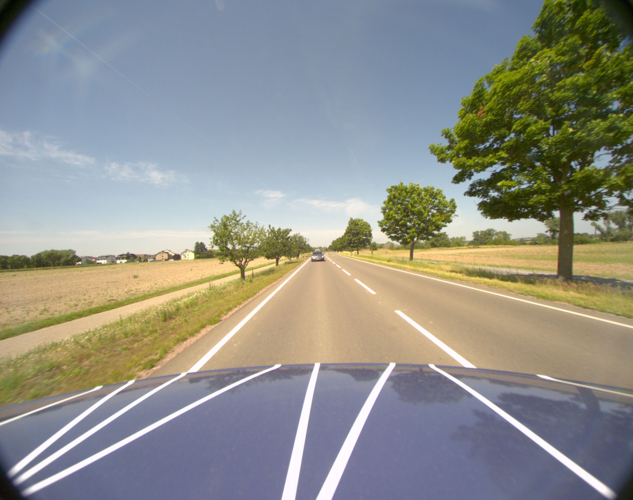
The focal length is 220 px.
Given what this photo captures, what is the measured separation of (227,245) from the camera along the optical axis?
15.2 m

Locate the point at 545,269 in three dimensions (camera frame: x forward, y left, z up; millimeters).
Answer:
(18520, -18994, -1386)

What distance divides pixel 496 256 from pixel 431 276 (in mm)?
32348

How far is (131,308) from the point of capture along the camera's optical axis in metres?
12.5

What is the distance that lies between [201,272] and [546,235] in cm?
3887

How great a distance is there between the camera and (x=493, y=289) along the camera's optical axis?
846 cm

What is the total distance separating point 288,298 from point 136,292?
17004 mm

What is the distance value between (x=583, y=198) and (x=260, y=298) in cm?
1046

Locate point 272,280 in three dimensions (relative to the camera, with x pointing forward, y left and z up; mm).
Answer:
(12807, 2599, -1621)

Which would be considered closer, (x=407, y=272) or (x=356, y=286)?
(x=356, y=286)

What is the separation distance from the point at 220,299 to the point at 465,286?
32.7 ft

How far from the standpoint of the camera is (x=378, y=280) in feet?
37.4

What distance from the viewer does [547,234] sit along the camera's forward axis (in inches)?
347

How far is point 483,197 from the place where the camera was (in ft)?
33.1

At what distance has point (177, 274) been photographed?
3492 centimetres

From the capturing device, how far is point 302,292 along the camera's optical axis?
8.95 metres

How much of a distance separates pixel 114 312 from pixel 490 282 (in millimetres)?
18715

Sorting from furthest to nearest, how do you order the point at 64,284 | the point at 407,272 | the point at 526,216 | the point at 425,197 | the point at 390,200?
the point at 64,284
the point at 390,200
the point at 425,197
the point at 407,272
the point at 526,216

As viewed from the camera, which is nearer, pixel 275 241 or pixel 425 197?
pixel 425 197

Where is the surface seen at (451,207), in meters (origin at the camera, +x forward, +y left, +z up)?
(20.99, -12.61, 4.23)

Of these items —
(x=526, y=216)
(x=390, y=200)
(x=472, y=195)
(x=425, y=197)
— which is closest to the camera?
(x=526, y=216)

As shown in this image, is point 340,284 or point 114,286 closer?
point 340,284

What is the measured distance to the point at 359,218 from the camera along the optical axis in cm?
5628
